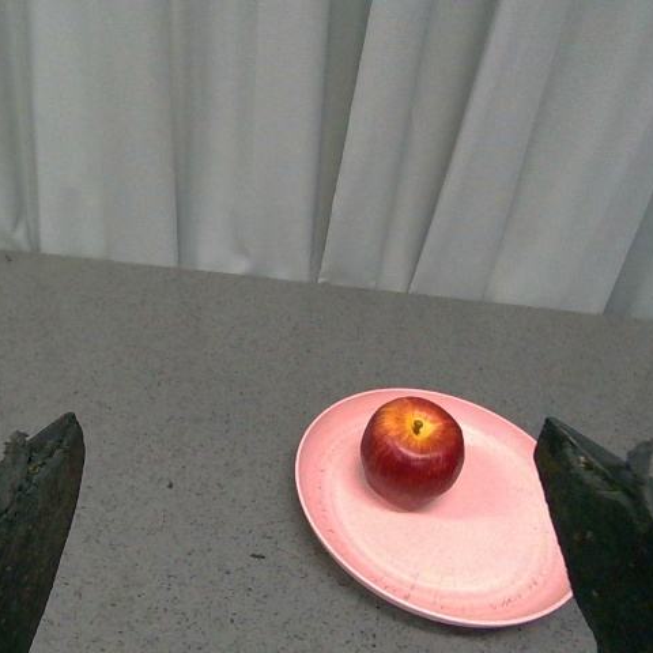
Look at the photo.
During a left-to-right gripper sweep in the camera's view, is the apple near (x=411, y=438) reached after or before the gripper's present spot?
After.
If the apple near (x=411, y=438) switched sides relative to the gripper, would it end up on the camera's right?
No.
